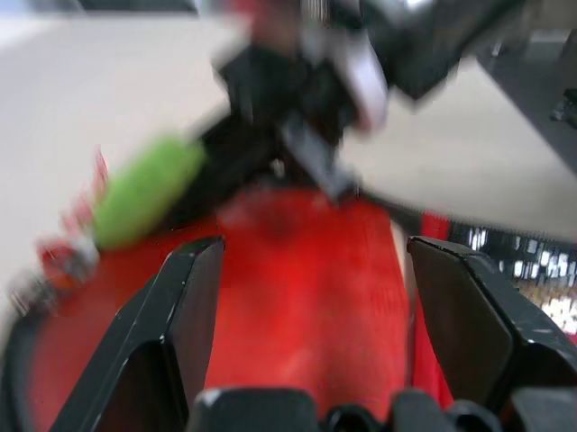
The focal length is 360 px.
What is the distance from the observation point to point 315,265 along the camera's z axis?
159 mm

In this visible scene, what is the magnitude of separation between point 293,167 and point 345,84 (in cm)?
4.5

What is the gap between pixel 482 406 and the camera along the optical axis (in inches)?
2.61

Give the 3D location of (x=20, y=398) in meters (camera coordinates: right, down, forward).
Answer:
(-0.092, 0.061, 0.121)

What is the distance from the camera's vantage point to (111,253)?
0.162 metres

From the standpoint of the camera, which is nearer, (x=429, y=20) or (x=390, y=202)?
(x=429, y=20)

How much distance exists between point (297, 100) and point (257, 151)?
28mm

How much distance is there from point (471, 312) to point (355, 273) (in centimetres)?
8.5

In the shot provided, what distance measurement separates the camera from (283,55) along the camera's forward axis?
121 millimetres

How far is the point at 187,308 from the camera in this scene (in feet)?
0.225

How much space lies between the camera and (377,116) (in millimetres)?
133

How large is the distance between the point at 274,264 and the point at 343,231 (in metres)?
0.038

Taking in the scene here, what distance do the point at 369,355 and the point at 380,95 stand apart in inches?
3.73

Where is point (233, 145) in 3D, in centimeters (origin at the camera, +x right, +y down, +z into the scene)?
(-2.2, -3.1, 14.4)

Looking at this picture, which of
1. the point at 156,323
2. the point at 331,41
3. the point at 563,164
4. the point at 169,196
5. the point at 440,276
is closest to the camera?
the point at 156,323

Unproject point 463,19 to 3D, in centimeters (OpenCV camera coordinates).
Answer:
(6.3, -7.3, 12.4)

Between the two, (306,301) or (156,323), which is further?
(306,301)

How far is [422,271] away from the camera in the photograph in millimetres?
100

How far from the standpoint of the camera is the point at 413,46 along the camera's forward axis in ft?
0.417

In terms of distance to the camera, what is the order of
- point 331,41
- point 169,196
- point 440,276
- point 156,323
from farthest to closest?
1. point 169,196
2. point 331,41
3. point 440,276
4. point 156,323

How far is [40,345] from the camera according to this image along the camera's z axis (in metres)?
0.134

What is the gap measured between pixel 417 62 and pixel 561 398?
0.117 metres

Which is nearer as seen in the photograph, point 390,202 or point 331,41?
point 331,41
